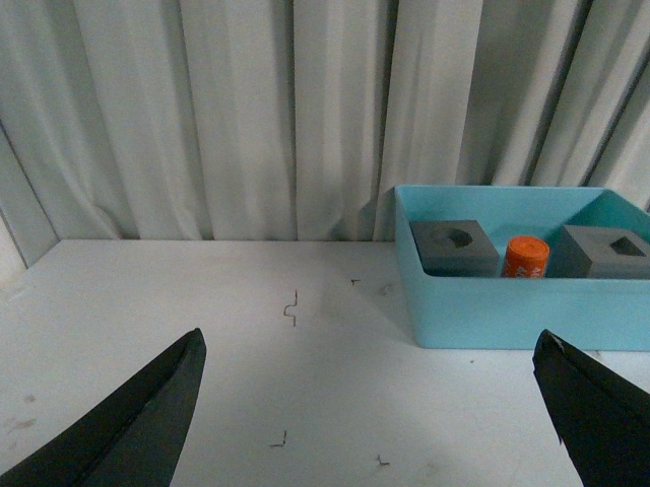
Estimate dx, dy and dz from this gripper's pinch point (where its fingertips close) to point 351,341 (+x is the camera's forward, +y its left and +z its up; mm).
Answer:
(368, -23, -85)

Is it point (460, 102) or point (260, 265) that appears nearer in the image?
point (460, 102)

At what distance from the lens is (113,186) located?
611 mm

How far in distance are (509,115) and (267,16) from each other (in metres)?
0.344

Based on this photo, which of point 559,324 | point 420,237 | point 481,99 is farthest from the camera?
point 481,99

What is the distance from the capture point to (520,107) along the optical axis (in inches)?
21.31

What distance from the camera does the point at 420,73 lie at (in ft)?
1.638

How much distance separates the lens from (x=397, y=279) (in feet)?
1.870

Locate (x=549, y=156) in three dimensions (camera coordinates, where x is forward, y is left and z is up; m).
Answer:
(0.578, -0.324, 0.133)

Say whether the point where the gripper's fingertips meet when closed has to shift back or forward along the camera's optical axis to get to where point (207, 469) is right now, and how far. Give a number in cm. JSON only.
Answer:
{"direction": "forward", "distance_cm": 23.9}

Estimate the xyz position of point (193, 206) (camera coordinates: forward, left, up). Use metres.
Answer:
(0.632, 0.205, 0.067)

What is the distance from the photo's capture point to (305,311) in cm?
51.3

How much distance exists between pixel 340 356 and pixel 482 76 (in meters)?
0.404

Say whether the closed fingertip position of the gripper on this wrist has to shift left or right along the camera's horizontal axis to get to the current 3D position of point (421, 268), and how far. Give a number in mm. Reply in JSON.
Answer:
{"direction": "right", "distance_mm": 90}

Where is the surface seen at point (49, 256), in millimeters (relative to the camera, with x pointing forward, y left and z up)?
(619, 424, -10)

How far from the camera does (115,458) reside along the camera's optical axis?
65mm

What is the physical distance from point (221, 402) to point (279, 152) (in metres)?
0.341

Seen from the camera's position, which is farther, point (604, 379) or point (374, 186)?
point (374, 186)

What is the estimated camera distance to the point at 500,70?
52.8 cm

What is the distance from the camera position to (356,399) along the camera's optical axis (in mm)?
402

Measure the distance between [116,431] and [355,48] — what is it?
1.699 feet

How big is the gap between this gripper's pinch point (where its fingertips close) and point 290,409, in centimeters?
32.3

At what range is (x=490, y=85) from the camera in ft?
1.766

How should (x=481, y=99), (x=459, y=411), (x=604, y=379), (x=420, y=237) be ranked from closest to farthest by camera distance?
1. (x=604, y=379)
2. (x=459, y=411)
3. (x=420, y=237)
4. (x=481, y=99)

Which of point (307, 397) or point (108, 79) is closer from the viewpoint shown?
point (307, 397)

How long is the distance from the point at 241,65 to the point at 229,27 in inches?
1.71
